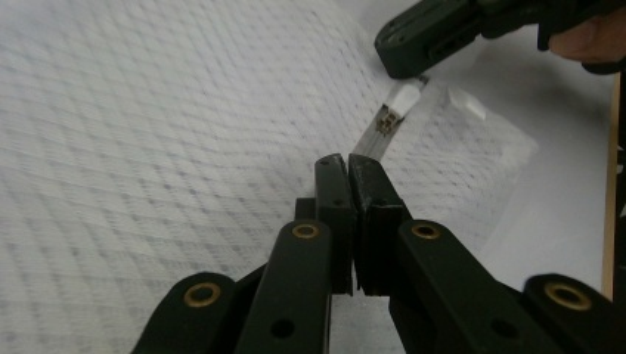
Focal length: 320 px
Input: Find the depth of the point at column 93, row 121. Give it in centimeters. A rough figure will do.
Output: 11
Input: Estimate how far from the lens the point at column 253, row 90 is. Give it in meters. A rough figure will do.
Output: 0.13
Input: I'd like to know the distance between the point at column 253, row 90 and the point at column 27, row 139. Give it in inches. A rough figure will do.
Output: 3
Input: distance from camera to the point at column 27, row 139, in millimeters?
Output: 101
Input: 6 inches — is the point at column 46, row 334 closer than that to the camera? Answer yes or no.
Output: Yes.
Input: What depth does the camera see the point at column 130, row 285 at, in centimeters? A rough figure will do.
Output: 9
